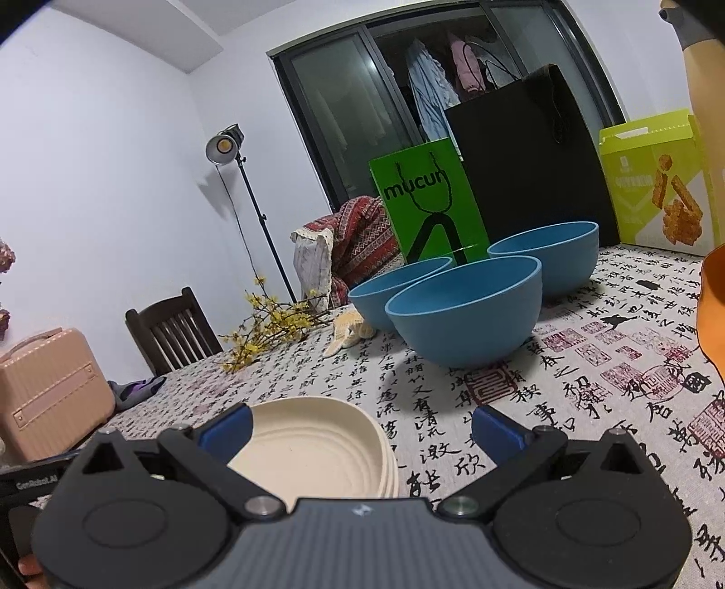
How much distance lies between the spot at (166, 74) and the spot at (309, 242), point to point? Answer in cm. Reply in plain English. Answer: Measured in 3D, the distance from the spot at (166, 74) to the spot at (309, 242) is 179.0 cm.
What is the distance between the camera and the spot at (561, 148)? Answer in cm. Reply in plain English. Answer: The z-distance from the camera to the spot at (561, 148) is 44.7 cm.
How far from the camera would you say the spot at (309, 242) is? Answer in cm. Reply in plain English. Answer: The z-distance from the camera to the spot at (309, 242) is 123.2 cm.
